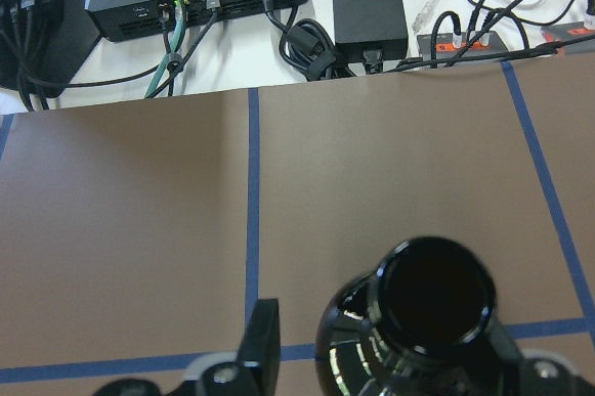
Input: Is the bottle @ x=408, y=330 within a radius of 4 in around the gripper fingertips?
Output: yes
